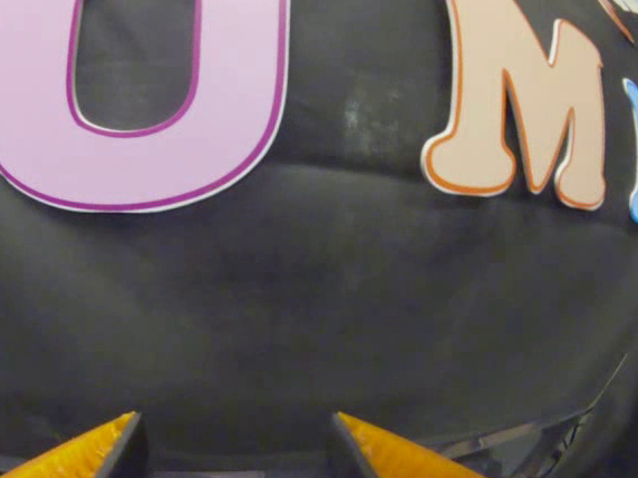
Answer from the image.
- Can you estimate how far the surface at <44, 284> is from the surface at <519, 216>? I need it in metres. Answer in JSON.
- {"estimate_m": 0.446}
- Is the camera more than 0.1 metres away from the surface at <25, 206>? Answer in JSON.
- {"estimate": true}
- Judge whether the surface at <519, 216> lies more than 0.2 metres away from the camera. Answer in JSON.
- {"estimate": true}
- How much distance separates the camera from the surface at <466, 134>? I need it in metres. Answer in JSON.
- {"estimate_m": 0.280}
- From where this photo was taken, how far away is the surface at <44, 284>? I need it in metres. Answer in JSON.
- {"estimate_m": 0.249}
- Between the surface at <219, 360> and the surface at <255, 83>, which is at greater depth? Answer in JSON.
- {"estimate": "surface at <219, 360>"}
